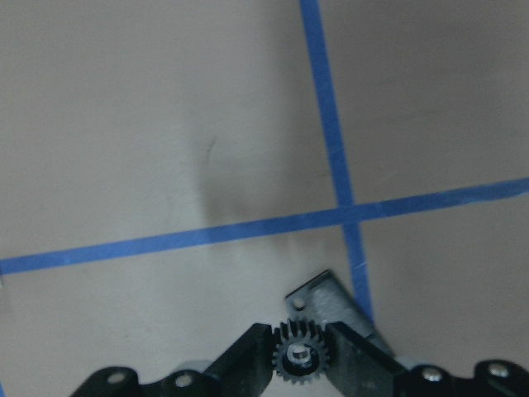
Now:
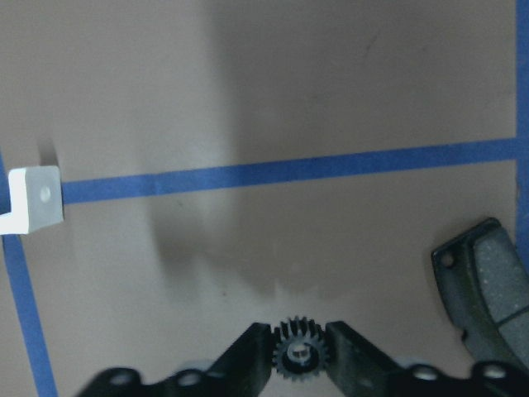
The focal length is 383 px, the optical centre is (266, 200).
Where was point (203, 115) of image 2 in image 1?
[96, 207]
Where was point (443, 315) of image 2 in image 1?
hidden
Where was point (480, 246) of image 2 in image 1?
[314, 295]
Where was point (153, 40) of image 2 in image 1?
[54, 156]
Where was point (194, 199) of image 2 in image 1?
[96, 268]
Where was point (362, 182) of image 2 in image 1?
[221, 248]
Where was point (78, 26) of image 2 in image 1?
[1, 151]
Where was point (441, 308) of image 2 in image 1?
hidden
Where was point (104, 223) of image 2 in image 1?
[33, 289]
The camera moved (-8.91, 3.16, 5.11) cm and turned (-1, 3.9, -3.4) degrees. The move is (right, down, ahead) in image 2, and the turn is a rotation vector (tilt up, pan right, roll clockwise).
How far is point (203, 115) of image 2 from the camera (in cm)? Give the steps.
Same point in image 1: (96, 207)
Lens distortion: small
With the camera's turn undone = (96, 207) rotated by (1, -3.9, 3.4) degrees = (64, 189)
Shift in x = 64 - 203 = -139 px
Pixels from centre = 64 - 266 = -202 px
Depth = (focal length · move right - pixels from centre · move ahead) / shift = (383 · (-8.91) - (-202) · 5.11) / (-139) = (-3412.53 - (-1032.22)) / (-139) = -2380.31 / (-139) = 17.1 cm
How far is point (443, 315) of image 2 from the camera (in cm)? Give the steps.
Same point in image 1: hidden, so can't triangulate
Depth by eye ≈ 19.2 cm
